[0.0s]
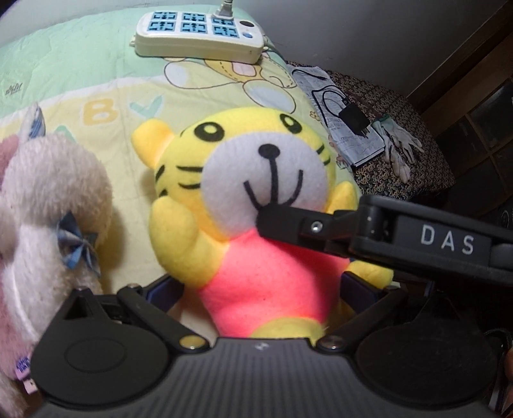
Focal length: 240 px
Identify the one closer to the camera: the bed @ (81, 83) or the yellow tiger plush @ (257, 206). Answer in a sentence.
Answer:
The bed @ (81, 83) and the yellow tiger plush @ (257, 206) differ in depth, and the closer of them is the yellow tiger plush.
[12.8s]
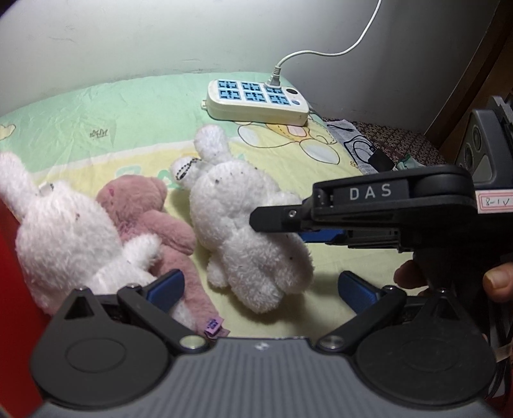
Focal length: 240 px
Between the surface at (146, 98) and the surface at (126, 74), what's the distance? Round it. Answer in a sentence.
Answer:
The distance separating the surface at (146, 98) and the surface at (126, 74) is roughly 12 centimetres.
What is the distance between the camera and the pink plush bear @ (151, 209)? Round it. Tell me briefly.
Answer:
The pink plush bear @ (151, 209) sits 18 centimetres from the camera.
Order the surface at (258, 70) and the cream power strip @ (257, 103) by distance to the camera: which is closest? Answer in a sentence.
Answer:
Of the surface at (258, 70) and the cream power strip @ (257, 103), the one in front from the camera's view is the cream power strip @ (257, 103).
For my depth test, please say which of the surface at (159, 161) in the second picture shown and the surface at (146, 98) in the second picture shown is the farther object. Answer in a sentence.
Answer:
In terms of distance to the camera, between the surface at (159, 161) in the second picture shown and the surface at (146, 98) in the second picture shown the larger belongs to the surface at (146, 98) in the second picture shown.
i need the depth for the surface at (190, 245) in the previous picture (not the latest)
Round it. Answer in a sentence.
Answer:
The camera is separated from the surface at (190, 245) in the previous picture (not the latest) by 10 centimetres.
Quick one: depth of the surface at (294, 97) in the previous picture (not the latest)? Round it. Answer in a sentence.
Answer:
The surface at (294, 97) in the previous picture (not the latest) has a depth from the camera of 27 centimetres.
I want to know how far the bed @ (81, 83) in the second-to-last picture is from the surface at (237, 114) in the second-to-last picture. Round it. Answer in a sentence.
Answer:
The distance separating the bed @ (81, 83) in the second-to-last picture and the surface at (237, 114) in the second-to-last picture is roughly 20 centimetres.
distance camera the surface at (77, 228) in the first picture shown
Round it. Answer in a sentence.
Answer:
The depth of the surface at (77, 228) in the first picture shown is 9 centimetres.
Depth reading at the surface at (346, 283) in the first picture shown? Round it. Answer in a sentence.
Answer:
The surface at (346, 283) in the first picture shown is at a depth of 12 centimetres.
